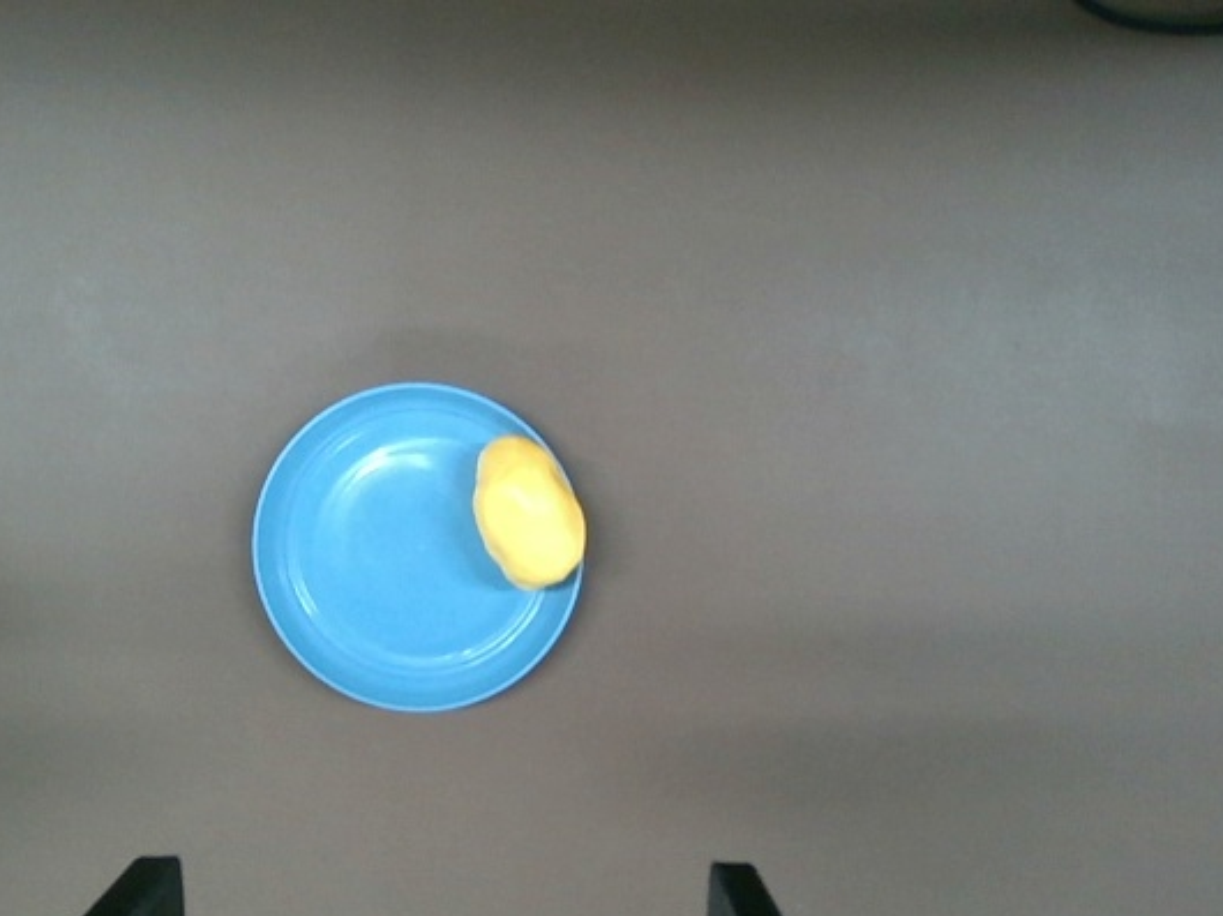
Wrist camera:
Input: Distance between the plate near (374, 568) and the potato near (524, 513) please
A: 162 millimetres B: 113 millimetres
Output: B
Input: How long is the potato please?
A: 417 millimetres B: 89 millimetres C: 901 millimetres D: 193 millimetres
Output: B
Input: Verify: width of the potato > 70 millimetres?
A: Yes B: No
Output: B
